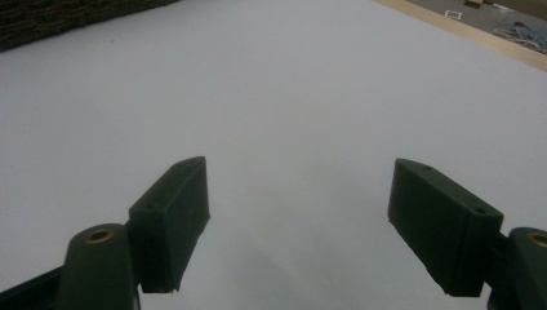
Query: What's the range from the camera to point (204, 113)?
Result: 9.5in.
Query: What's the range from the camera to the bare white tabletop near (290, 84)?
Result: 10.8in.
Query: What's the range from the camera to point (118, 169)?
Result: 7.9in.
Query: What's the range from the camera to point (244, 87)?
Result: 10.5in.
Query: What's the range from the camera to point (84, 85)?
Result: 10.0in.
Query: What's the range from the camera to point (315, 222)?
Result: 7.3in.
